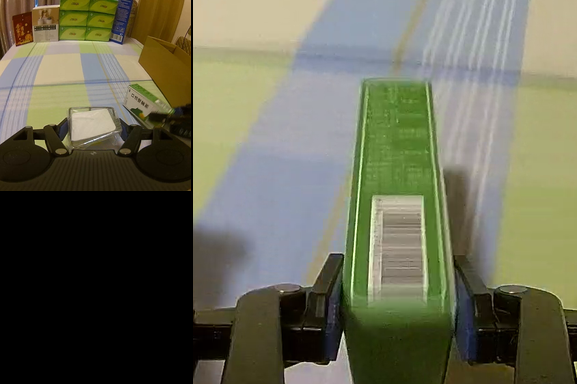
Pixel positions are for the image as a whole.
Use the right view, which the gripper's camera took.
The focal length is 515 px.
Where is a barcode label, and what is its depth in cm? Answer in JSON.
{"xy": [399, 247], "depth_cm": 12.3}
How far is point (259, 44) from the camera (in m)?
0.34
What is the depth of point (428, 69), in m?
0.30
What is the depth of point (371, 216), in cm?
13.0
